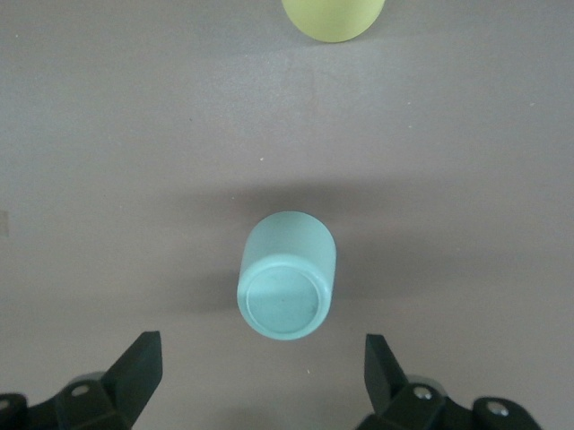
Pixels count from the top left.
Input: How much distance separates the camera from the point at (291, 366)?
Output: approximately 0.305 metres
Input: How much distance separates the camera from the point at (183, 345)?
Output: approximately 0.305 metres
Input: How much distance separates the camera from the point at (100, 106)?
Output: approximately 0.263 metres
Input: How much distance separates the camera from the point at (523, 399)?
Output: approximately 0.303 metres
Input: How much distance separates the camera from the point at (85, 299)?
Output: approximately 0.298 metres
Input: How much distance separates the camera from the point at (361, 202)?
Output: approximately 0.273 metres
